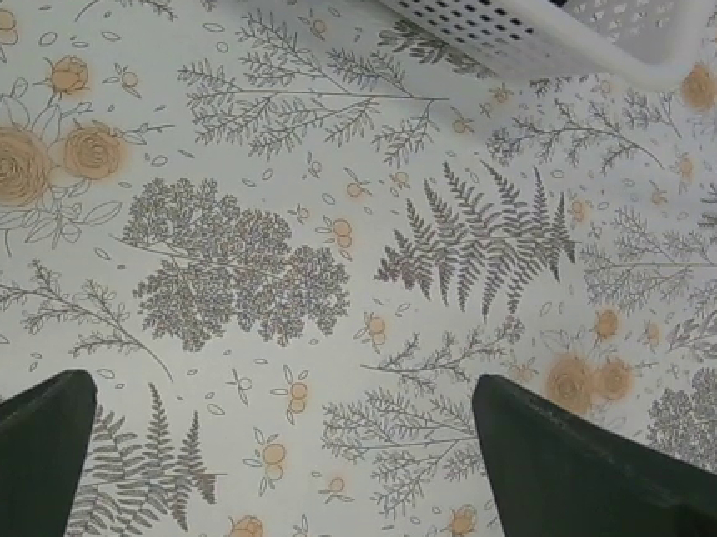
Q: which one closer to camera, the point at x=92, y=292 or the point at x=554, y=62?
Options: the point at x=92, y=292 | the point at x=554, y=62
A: the point at x=92, y=292
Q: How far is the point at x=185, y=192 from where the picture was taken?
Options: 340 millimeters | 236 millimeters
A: 340 millimeters
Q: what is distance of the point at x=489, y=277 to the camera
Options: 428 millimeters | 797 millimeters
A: 428 millimeters
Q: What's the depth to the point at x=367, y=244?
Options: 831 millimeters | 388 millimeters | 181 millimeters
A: 388 millimeters
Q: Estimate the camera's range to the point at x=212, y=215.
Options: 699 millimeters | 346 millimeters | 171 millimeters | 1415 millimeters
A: 346 millimeters
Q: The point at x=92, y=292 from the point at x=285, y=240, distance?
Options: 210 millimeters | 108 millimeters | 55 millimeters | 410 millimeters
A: 108 millimeters
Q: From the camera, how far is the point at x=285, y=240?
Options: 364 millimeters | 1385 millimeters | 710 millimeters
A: 364 millimeters
